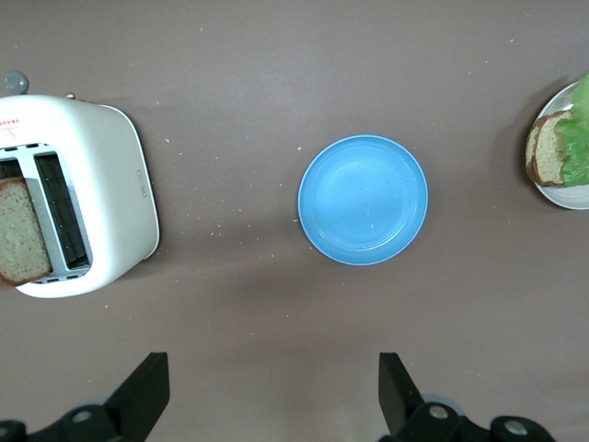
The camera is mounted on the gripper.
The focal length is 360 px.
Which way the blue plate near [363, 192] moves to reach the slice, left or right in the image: left.
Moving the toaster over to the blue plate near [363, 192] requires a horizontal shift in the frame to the right.
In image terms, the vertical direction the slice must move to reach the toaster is up.
